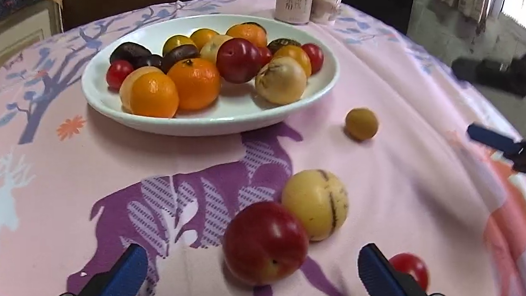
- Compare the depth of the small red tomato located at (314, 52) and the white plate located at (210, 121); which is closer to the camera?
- The white plate.
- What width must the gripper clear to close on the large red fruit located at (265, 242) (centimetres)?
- 4 centimeters.
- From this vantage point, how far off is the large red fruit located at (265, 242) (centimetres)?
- 11 centimeters.
